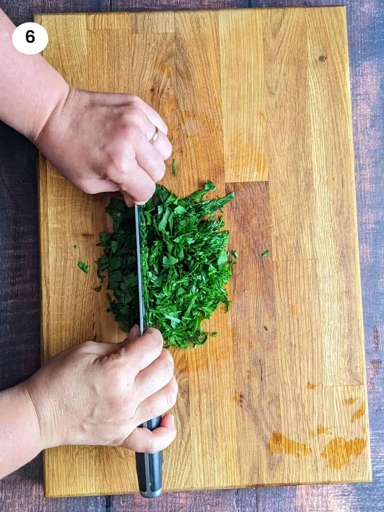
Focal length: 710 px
Let me know whether the point at x=271, y=331 is farther from the camera than 1000 millimetres. Write 1 for yes and 0 for no.

0

Could you estimate how far the oak butcher block board at x=282, y=208 is from the camera? Tell me briefly.

The oak butcher block board at x=282, y=208 sits about 677 millimetres away.

From this vantage point, how far off is the chopped parsley at x=168, y=263? Tell me briefly.

648 millimetres from the camera.

the depth at the point at x=113, y=58? Tell me briefly.

About 672 millimetres.

what is distance of the point at x=328, y=423 to the camera
Tell me briefly.

About 672 millimetres from the camera.

I need the actual distance from the oak butcher block board at x=282, y=208 to the chopped parsley at x=168, y=263, not the on-screen one. Tell me briefly.

~123 millimetres

